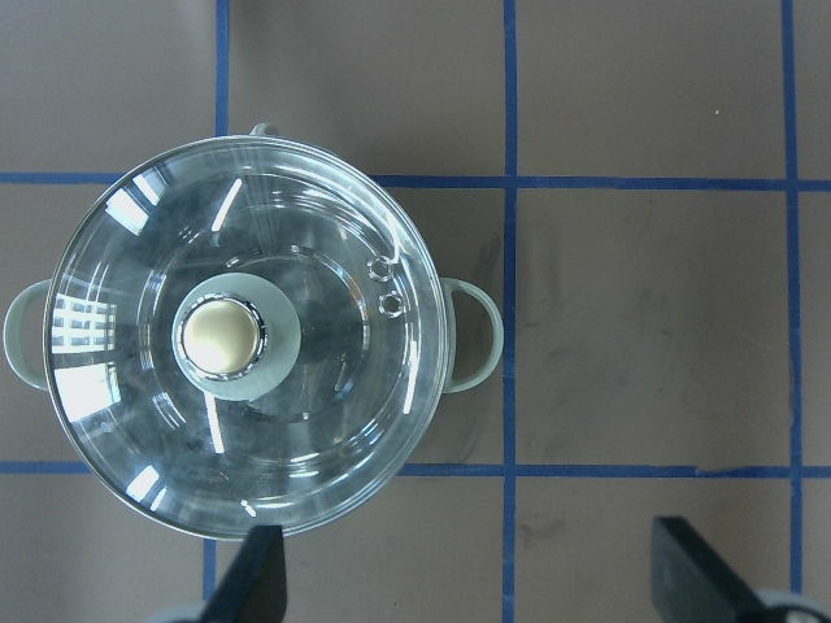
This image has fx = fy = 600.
the lid at column 247, row 327 gripper-relative location	10.0 centimetres left / 3.7 centimetres up / 15.1 centimetres forward
gripper approach distance the pot handle at column 451, row 286	24.8 centimetres
